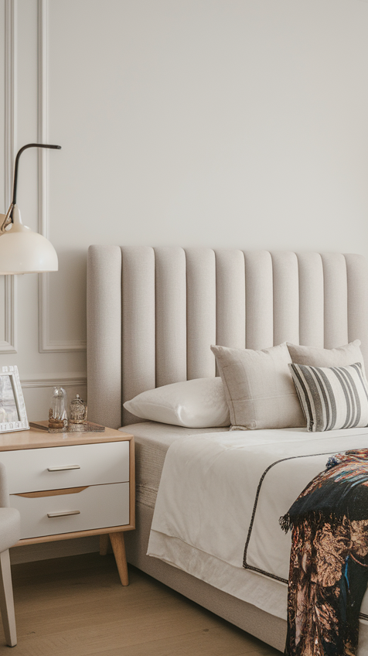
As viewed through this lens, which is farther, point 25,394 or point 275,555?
point 25,394

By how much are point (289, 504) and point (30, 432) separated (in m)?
1.24

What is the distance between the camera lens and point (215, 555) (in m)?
2.51

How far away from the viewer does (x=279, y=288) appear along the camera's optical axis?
3.84m

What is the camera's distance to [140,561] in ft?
10.1

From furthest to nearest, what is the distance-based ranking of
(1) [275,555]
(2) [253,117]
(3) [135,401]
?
(2) [253,117]
(3) [135,401]
(1) [275,555]

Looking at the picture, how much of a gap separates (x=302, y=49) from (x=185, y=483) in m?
2.66

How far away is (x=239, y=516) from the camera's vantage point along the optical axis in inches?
95.8

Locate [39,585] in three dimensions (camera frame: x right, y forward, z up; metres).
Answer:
(-0.60, 3.02, -1.07)

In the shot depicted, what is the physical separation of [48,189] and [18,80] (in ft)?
1.67

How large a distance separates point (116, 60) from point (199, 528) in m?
2.27

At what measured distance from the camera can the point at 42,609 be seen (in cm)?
276

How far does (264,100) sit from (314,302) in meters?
1.14

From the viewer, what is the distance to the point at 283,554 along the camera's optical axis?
2.22 m

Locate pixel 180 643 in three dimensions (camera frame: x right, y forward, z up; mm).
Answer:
(-13, 2460, -1054)

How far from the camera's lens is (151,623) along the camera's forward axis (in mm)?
2625

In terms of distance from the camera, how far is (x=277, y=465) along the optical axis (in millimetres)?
2386

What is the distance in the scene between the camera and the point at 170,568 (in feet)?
9.39

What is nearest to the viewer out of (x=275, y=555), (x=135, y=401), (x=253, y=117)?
(x=275, y=555)

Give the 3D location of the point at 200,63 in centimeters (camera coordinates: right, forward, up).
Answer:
(9, 380, 138)

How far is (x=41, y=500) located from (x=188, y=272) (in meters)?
1.34

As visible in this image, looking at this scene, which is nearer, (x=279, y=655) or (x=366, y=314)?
(x=279, y=655)

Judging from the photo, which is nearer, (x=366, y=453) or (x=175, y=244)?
(x=366, y=453)
